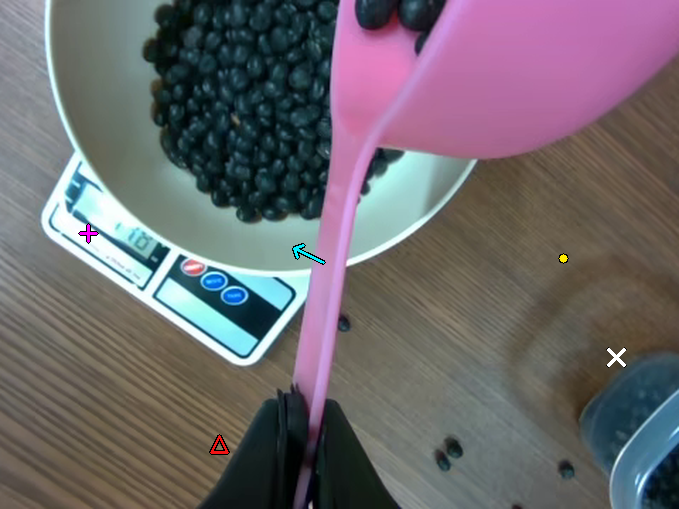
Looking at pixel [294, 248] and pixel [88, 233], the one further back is pixel [88, 233].
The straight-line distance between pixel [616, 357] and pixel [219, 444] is 10.3 inches.
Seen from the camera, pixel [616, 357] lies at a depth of 12.0 inches.
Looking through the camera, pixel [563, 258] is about 11.5 inches away.
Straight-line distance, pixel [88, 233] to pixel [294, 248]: 5.4 inches.
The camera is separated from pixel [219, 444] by 11.8 inches.
